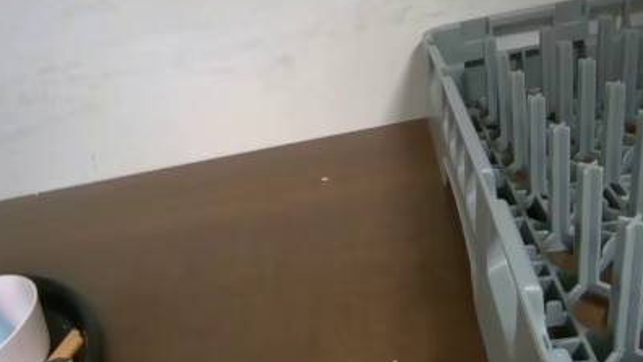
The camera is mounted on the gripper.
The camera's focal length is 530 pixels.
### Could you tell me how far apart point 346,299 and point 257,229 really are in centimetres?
About 13.9 centimeters apart.

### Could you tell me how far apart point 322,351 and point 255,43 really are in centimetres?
About 36.5 centimeters apart.

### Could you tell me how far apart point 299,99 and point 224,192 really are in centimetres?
About 13.7 centimeters apart.

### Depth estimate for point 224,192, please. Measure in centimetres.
I'd say 56.2 centimeters.

